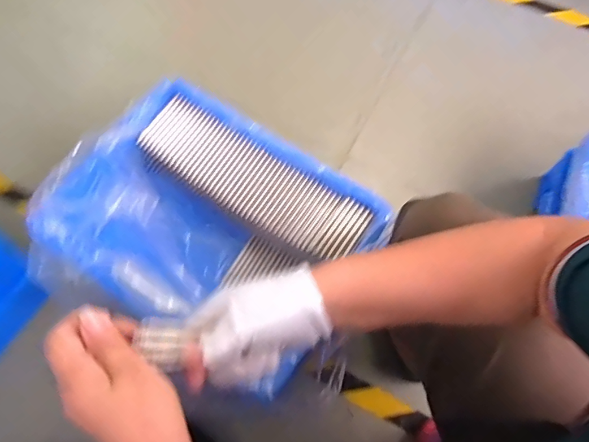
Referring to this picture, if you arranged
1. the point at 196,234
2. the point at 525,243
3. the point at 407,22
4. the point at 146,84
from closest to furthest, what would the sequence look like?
1. the point at 525,243
2. the point at 196,234
3. the point at 407,22
4. the point at 146,84

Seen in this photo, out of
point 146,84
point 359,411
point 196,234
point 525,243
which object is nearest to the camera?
point 525,243

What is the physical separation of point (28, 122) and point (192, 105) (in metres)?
1.046

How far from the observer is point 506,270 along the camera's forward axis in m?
0.363

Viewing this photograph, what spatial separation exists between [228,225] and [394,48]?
742mm

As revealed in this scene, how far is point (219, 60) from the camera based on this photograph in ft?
4.647

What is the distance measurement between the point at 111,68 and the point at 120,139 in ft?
3.274

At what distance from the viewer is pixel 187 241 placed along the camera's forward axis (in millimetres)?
695

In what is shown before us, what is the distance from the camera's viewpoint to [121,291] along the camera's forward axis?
1.901 feet

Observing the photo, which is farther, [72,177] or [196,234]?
[196,234]

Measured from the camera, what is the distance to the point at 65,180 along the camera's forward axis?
0.621m

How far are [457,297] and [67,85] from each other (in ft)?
4.976

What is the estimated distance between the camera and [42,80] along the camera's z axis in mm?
1467

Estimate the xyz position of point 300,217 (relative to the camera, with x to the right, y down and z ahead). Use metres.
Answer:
(0.008, -0.005, 0.643)

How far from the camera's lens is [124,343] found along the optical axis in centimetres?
32.7

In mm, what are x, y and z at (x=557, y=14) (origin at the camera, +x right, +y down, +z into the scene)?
(641, -504, 1099)

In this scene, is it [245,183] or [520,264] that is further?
[245,183]

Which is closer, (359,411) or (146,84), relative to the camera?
(359,411)

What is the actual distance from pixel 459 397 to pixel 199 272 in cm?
39.4

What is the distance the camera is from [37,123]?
147.2 centimetres

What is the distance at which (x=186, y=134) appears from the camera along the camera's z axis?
2.278ft

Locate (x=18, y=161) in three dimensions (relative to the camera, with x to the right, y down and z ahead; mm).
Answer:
(-891, -193, 1456)

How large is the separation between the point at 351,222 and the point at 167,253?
11.12 inches
